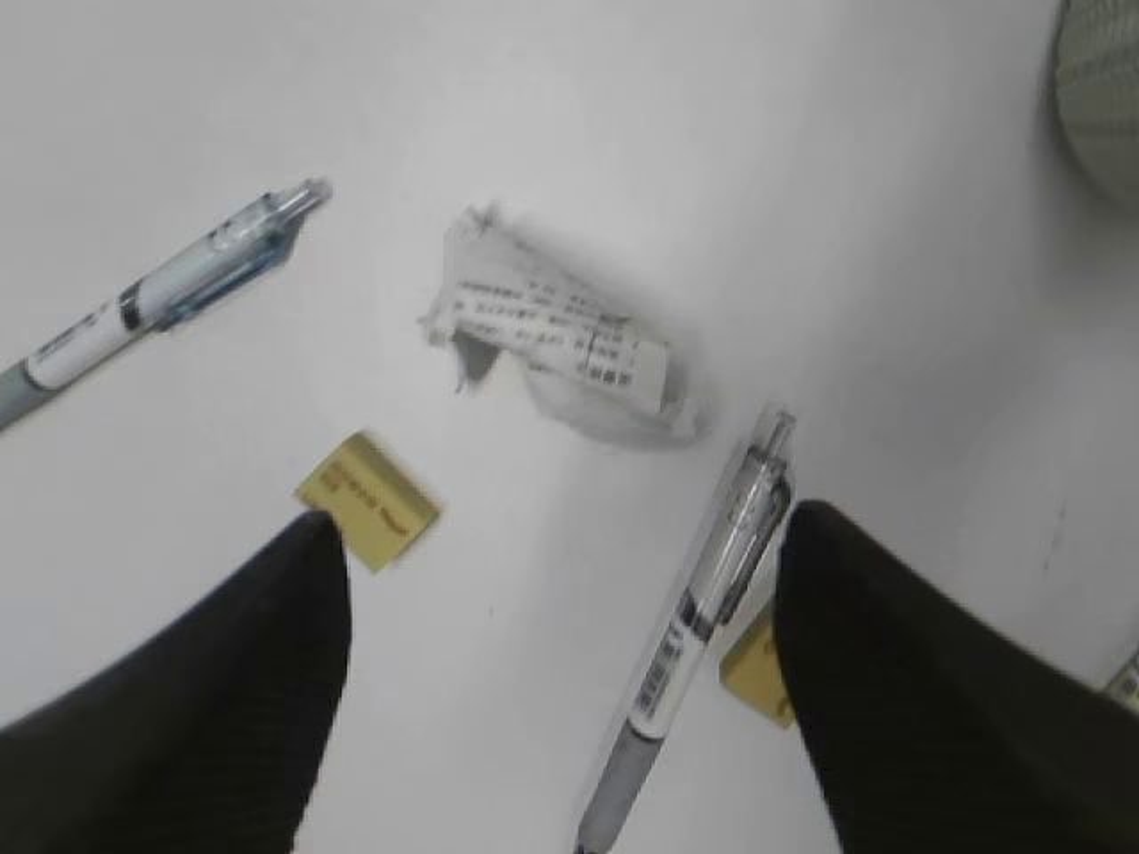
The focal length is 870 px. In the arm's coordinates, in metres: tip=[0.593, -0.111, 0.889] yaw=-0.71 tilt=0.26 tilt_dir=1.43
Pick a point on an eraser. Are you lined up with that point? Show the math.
Eraser: pixel (378, 506)
Going straight down, the gripper lands at: (612, 416)
Gap right in the picture ≈ -0.062 m
Gap up in the picture ≈ -0.027 m
Picture right, in the arm's axes = (cos(yaw), sin(yaw)) = (cos(-0.71), sin(-0.71)) = (0.758, -0.652)
Picture up, in the arm's axes = (-sin(yaw), cos(yaw)) = (0.652, 0.758)
Move = gap right × picture right + gap up × picture up = -0.062 × (0.758, -0.652) + (-0.027) × (0.652, 0.758) = (-0.065, 0.020) m
Goal = tip + move = (0.593, -0.111) + (-0.065, 0.020) = (0.528, -0.091) m
Length of the move = √((-0.065)² + 0.020²) = 0.068 m
Lined up (within 0.02 m)? 0.068 ≥ 0.02, so no
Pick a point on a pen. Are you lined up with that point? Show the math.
Pen: pixel (255, 241)
Going straight down, the gripper lands at: (612, 416)
Gap right in the picture ≈ -0.091 m
Gap up in the picture ≈ 0.042 m
Picture right, in the arm's axes = (cos(yaw), sin(yaw)) = (cos(-0.71), sin(-0.71)) = (0.758, -0.652)
Picture up, in the arm's axes = (-sin(yaw), cos(yaw)) = (0.652, 0.758)
Move = gap right × picture right + gap up × picture up = -0.091 × (0.758, -0.652) + 0.042 × (0.652, 0.758) = (-0.042, 0.091) m
Goal = tip + move = (0.593, -0.111) + (-0.042, 0.091) = (0.551, -0.020) m
Length of the move = √((-0.042)² + 0.091²) = 0.100 m
Lined up (within 0.02 m)? 0.100 ≥ 0.02, so no
